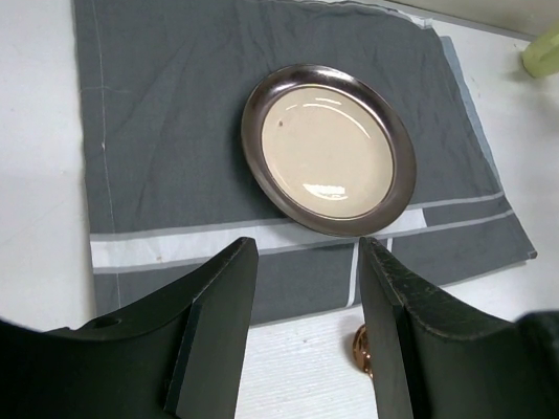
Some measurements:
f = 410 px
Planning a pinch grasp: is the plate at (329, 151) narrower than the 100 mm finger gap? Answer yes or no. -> no
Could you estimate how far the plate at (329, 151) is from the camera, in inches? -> I'd say 19.4 in.
